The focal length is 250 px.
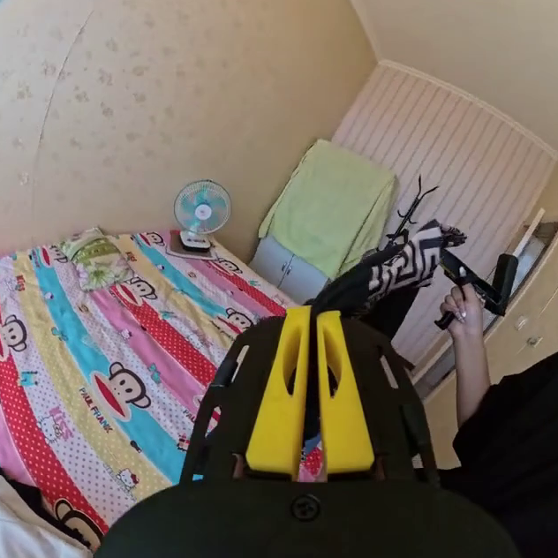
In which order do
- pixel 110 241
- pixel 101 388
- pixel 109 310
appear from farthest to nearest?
pixel 110 241 > pixel 109 310 > pixel 101 388

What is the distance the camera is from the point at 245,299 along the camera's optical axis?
1208mm

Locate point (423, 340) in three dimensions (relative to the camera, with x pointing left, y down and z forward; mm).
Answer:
(-1358, 557, 2045)

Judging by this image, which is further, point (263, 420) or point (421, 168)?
point (421, 168)

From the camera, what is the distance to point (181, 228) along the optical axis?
152.7cm

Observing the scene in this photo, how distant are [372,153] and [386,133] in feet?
0.72

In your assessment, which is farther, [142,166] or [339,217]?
[339,217]

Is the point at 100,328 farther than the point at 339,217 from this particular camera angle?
No

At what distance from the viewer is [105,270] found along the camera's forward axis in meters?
0.92

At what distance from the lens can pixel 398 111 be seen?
174.7 cm

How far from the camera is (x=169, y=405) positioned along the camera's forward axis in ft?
2.06

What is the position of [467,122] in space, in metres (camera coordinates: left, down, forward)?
(-1.462, -1.375, 1.468)

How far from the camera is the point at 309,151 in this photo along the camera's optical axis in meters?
1.98

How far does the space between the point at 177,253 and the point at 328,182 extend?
1.27 metres

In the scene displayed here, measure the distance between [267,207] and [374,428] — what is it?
2201mm

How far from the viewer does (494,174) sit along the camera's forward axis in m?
1.41

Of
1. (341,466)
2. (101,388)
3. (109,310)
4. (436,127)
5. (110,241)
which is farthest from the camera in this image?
(436,127)

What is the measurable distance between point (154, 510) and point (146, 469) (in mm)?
636

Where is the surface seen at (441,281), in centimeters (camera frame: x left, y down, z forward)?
(-139.7, -1.6, 187.9)

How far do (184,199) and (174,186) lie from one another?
18.7 cm

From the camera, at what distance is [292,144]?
73.05 inches

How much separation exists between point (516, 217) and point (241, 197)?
2137mm

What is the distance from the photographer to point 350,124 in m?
1.97
